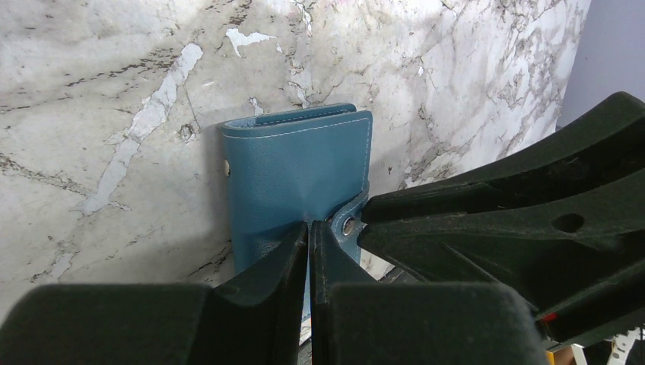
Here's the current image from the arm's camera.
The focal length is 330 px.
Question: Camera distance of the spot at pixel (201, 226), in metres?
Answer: 0.130

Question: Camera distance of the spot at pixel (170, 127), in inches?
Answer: 4.3

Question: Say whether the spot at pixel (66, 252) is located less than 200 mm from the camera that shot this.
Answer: yes

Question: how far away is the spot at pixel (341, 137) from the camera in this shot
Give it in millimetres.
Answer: 145

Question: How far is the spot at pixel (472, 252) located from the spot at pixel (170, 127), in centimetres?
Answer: 12.9

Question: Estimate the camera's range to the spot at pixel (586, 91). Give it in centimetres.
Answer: 56.9

